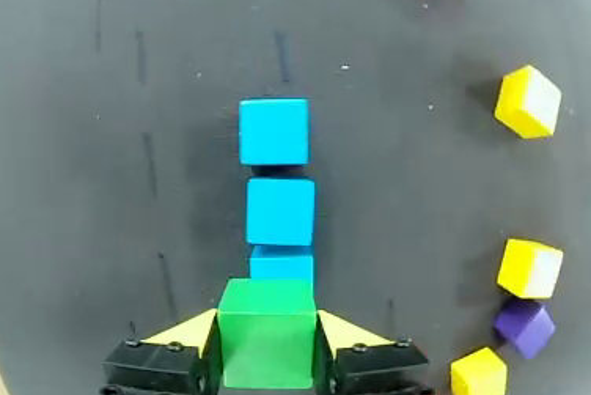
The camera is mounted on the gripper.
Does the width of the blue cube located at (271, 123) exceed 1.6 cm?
Yep.

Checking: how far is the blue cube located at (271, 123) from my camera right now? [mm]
I'd estimate 149 mm.

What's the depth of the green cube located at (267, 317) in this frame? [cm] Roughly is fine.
9 cm from the camera.

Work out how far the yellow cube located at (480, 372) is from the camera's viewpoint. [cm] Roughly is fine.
It's about 15 cm away.

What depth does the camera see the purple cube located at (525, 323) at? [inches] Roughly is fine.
6 in.

